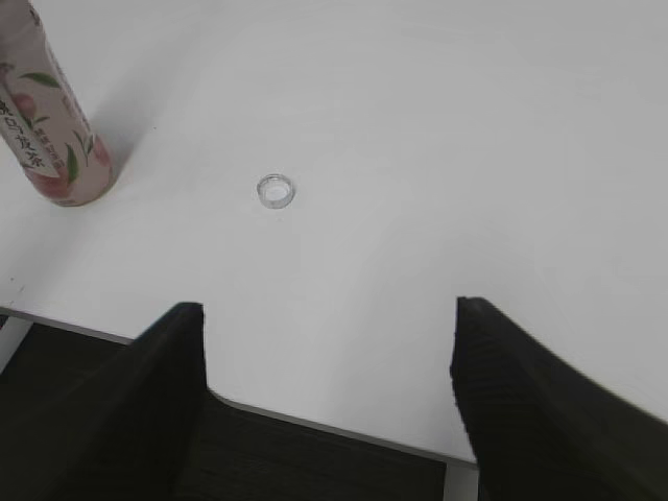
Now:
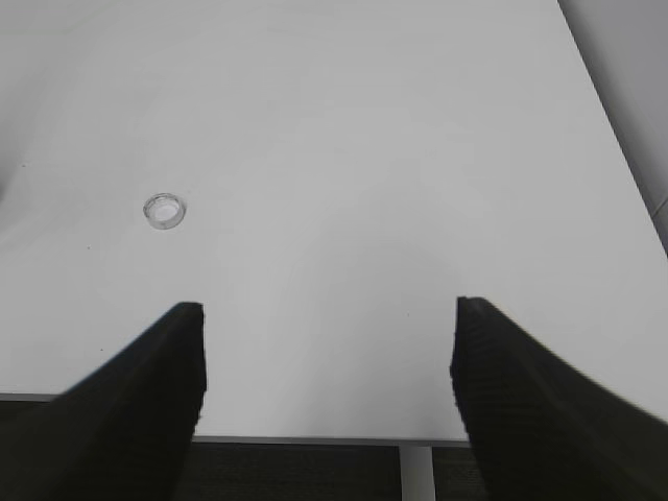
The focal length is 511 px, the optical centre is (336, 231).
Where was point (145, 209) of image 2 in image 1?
[258, 186]
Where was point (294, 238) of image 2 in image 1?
[395, 240]
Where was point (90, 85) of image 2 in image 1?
[225, 62]
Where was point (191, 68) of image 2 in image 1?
[319, 59]
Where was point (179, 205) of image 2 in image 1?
[289, 187]
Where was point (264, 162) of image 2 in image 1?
[376, 160]
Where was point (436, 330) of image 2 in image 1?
hidden
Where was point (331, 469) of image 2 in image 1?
[372, 474]
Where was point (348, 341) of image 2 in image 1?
[433, 352]
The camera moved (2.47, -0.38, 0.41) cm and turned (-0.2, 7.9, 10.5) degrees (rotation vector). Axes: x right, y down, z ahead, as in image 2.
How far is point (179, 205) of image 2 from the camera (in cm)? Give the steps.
Match in image 1: (289, 187)
Lens distortion: small
With the camera's turn undone = (289, 187) rotated by (0.2, -7.9, -10.5) degrees = (209, 200)
Disparity in x = 209 - 179 = 30 px
Pixels from centre = 209 - 336 = -127 px
Depth = (focal length * move right - pixels from centre * move ahead) / disparity = (511 * 2.47 - (-127) * 0.41) / 30 = (1262.17 - (-52.07)) / 30 = 1314.24 / 30 = 43.8 cm
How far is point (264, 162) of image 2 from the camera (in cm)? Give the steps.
Match in image 1: (376, 160)
Lens distortion: small
With the camera's turn undone = (376, 160) rotated by (0.2, -7.9, -10.5) degrees = (292, 158)
Disparity in x = 292 - 264 = 28 px
Pixels from centre = 292 - 336 = -44 px
Depth = (focal length * move right - pixels from centre * move ahead) / disparity = (511 * 2.47 - (-44) * 0.41) / 28 = (1262.17 - (-18.04)) / 28 = 1280.21 / 28 = 45.7 cm
